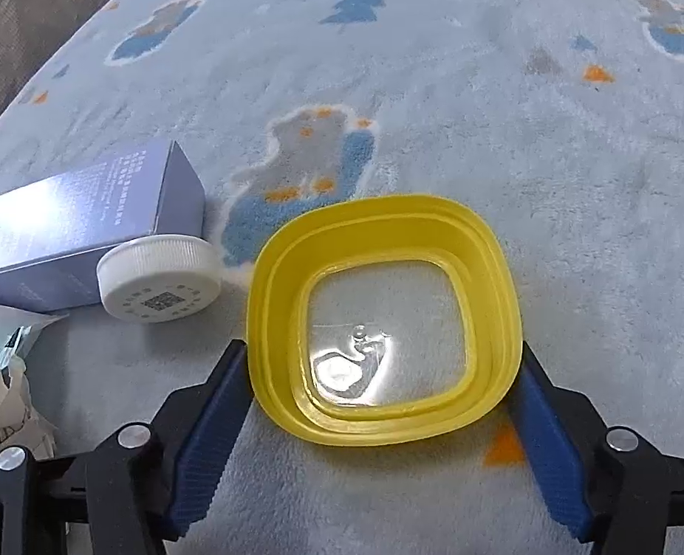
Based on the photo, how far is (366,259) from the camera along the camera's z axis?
14.5cm

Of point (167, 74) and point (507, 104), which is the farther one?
point (167, 74)

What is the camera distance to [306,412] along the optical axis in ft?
0.40

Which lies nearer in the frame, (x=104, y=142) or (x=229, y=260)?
(x=229, y=260)

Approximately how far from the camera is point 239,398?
11.0 centimetres

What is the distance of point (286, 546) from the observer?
4.21 inches

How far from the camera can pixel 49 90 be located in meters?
0.26

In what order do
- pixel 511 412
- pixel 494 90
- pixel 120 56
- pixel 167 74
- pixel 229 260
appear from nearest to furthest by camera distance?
pixel 511 412 < pixel 229 260 < pixel 494 90 < pixel 167 74 < pixel 120 56

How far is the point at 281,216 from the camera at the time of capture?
16.2 centimetres

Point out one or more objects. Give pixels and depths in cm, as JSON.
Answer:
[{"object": "white round cap", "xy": [157, 278], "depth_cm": 11.8}, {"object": "purple box", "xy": [61, 226], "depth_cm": 13.5}, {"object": "yellow square lid", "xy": [386, 322], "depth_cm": 13.5}]

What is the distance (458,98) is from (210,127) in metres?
0.11

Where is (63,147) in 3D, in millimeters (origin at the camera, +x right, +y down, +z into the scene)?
(-159, -68, 215)

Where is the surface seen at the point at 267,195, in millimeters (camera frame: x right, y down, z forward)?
(-28, -30, 168)

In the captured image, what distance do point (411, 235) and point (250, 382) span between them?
0.07 metres

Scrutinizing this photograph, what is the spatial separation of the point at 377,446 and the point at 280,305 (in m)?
0.05

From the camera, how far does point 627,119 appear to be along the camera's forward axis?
159 millimetres

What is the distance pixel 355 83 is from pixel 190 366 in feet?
0.46

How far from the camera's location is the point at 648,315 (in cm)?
11.9
